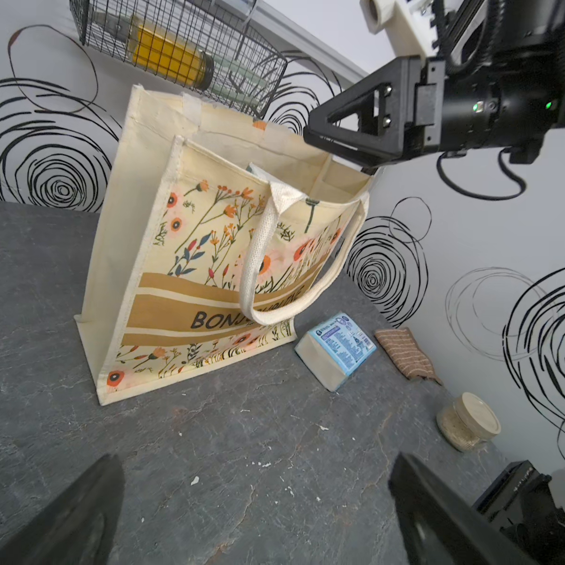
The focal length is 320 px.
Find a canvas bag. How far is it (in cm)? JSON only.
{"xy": [179, 314], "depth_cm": 34.6}
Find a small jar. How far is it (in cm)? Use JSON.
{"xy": [467, 420], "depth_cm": 57.2}
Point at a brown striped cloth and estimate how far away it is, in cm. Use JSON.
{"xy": [414, 363], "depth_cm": 71.3}
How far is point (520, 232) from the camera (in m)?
0.672
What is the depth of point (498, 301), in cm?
70.1
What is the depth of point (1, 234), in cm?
49.9
